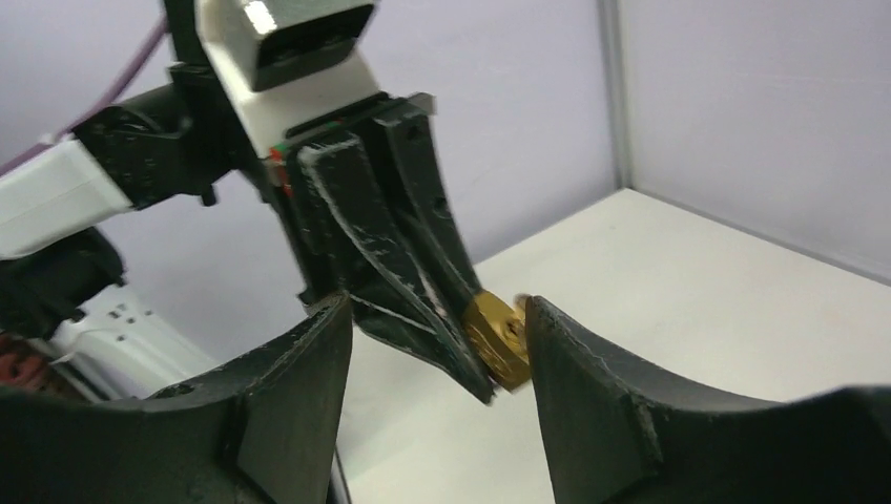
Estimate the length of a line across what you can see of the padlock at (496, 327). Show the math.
True size ≈ 3.6 cm
Edges: (495, 295), (498, 382)
Size in pixels = √((498 − 495)² + (382 − 295)²) = 87 px
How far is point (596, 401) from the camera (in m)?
0.077
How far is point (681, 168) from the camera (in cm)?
82.1
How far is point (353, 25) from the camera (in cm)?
15.1
